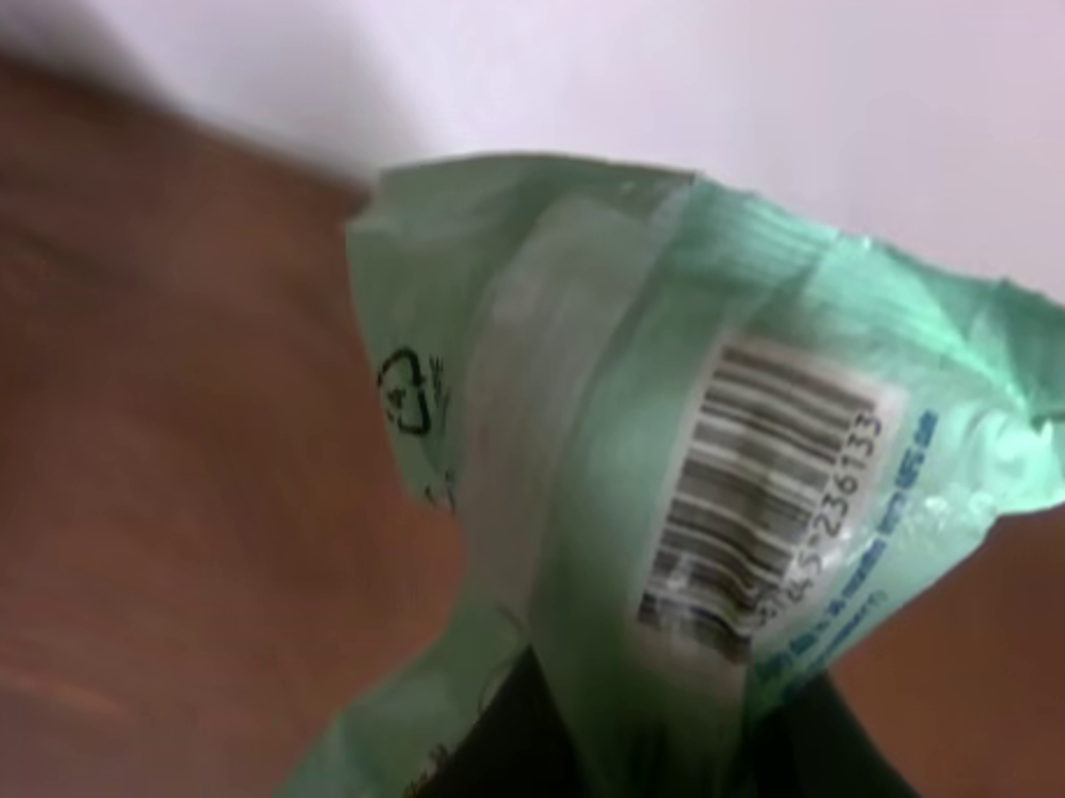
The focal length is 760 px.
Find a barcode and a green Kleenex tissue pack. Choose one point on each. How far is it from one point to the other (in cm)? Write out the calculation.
Barcode: at (778, 472), depth ~ 6.9 cm
Green Kleenex tissue pack: at (727, 414), depth ~ 7.0 cm
Difference across the image ~ 0.7 cm
Depth difference = 7.0 - 6.9 = 0.1 cm
Distance = sqrt(difference across the image**2 + depth difference**2) = sqrt(0.7**2 + 0.1**2) = 0.7 cm
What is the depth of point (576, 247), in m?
0.083
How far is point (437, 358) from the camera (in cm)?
9.3
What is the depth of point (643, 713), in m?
0.071
